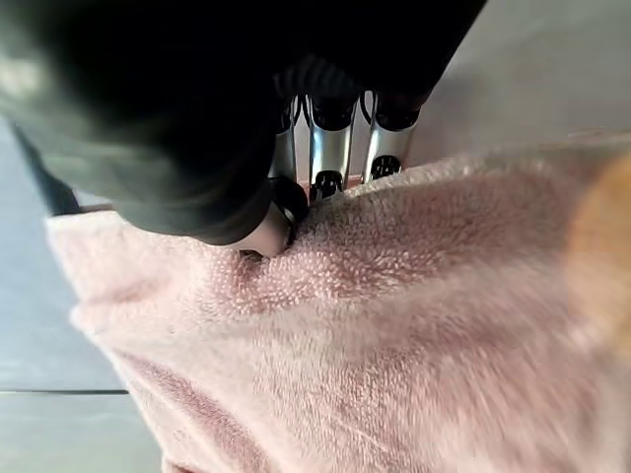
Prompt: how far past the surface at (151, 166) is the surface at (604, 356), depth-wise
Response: 3.6 in.

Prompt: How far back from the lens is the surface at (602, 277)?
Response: 5.8 in.

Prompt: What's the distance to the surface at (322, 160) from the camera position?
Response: 4.7 in.

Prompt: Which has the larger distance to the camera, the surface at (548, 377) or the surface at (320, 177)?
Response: The surface at (548, 377).

